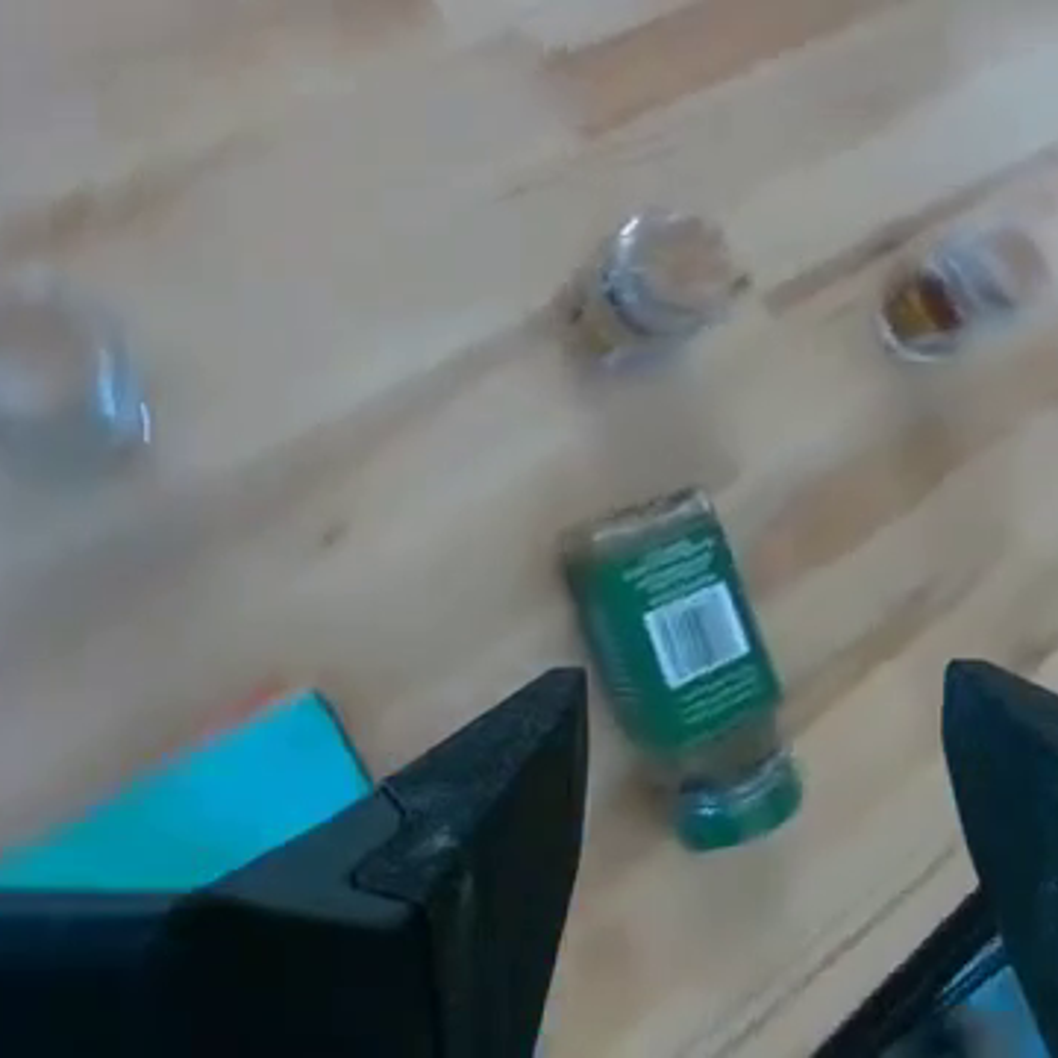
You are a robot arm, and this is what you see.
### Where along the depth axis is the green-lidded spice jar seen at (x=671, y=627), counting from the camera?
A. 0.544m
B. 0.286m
B. 0.286m

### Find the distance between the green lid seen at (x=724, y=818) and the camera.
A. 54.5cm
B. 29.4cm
B. 29.4cm

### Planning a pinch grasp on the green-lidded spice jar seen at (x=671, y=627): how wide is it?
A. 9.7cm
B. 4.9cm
B. 4.9cm

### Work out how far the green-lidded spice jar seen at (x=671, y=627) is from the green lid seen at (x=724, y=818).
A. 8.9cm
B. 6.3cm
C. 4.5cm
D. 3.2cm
B. 6.3cm

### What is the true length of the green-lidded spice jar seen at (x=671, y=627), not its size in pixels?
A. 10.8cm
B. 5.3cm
A. 10.8cm

